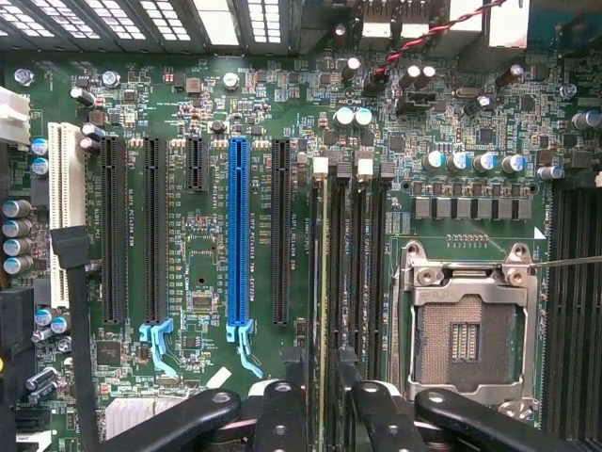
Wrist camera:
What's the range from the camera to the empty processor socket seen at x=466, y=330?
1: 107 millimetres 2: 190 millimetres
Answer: 2: 190 millimetres
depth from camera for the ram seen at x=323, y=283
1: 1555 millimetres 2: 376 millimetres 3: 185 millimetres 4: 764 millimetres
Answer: 3: 185 millimetres
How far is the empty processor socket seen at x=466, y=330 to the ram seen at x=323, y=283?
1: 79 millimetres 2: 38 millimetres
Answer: 1: 79 millimetres
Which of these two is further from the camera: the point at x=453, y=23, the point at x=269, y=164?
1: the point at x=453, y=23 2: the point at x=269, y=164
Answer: 2: the point at x=269, y=164
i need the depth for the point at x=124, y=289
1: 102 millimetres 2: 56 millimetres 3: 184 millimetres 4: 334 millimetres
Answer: 3: 184 millimetres
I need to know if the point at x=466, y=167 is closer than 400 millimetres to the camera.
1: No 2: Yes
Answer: 2: Yes
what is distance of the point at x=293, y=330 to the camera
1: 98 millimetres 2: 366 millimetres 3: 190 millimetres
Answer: 3: 190 millimetres
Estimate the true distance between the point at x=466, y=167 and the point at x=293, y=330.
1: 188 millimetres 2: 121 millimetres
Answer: 2: 121 millimetres
